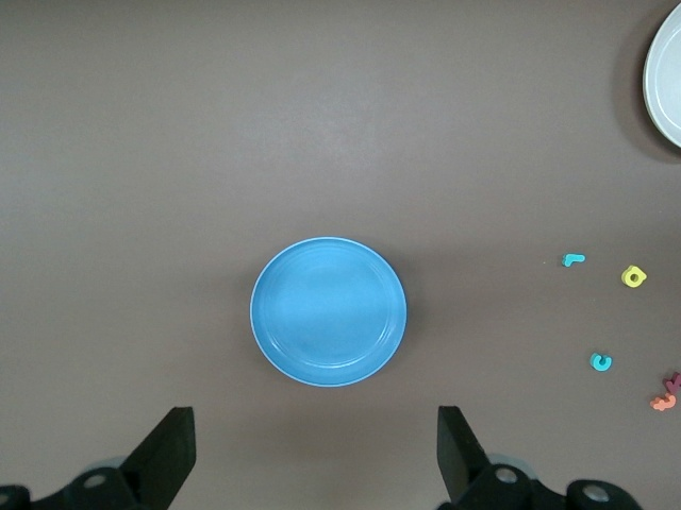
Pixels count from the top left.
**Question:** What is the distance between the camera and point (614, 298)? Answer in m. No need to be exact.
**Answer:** 0.55

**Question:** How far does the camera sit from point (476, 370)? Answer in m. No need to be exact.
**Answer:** 0.56

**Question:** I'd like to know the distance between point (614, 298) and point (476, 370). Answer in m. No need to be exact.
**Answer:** 0.21

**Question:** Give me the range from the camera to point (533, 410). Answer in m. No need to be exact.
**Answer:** 0.57

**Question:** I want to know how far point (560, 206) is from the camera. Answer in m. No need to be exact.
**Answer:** 0.52

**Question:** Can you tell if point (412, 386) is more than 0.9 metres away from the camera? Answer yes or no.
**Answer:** No.

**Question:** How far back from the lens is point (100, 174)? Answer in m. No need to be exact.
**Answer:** 0.51

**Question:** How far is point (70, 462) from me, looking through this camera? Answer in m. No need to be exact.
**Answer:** 0.58

